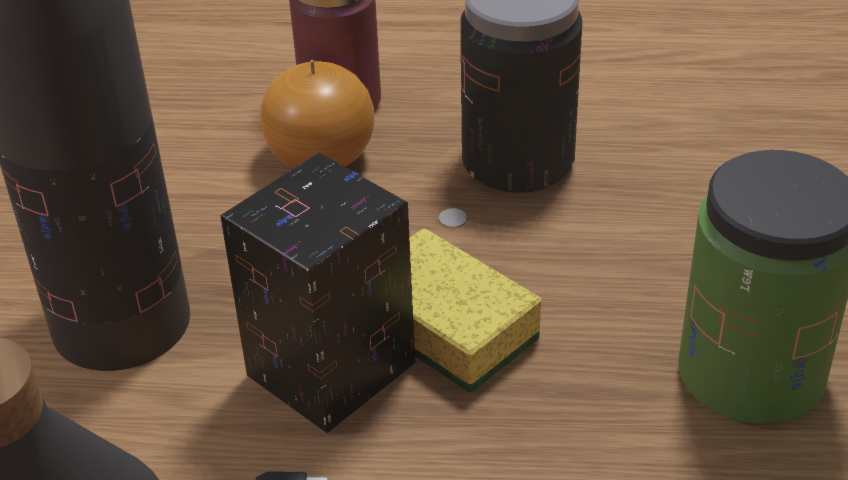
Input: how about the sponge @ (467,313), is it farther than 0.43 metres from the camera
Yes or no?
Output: Yes.
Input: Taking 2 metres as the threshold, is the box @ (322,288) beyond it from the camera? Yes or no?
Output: No.
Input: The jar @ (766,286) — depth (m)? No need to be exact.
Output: 0.69
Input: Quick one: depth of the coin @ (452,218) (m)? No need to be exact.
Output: 0.91
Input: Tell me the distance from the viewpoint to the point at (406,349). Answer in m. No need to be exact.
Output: 0.79
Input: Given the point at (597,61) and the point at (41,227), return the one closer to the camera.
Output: point at (41,227)
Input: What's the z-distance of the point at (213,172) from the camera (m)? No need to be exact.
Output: 0.96
